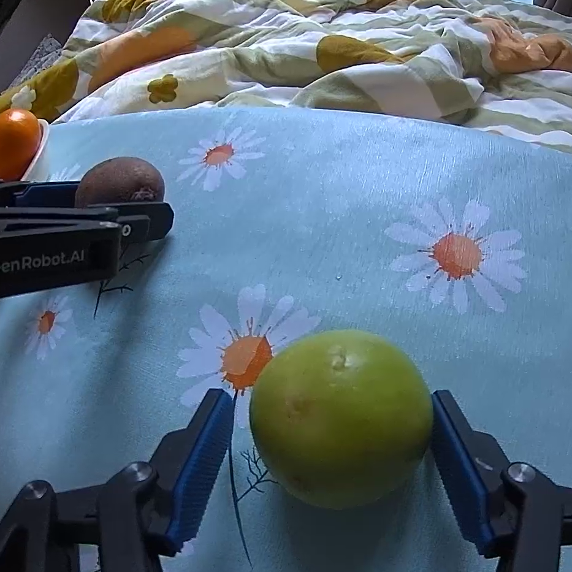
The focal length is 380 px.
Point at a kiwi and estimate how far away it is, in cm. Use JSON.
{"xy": [122, 179], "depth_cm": 16.0}
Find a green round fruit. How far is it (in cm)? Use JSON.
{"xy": [340, 409], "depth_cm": 8.3}
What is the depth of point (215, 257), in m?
0.171
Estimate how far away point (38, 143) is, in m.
0.200
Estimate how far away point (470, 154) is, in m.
0.181
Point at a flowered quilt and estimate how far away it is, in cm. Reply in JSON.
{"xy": [336, 38], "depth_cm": 52.7}
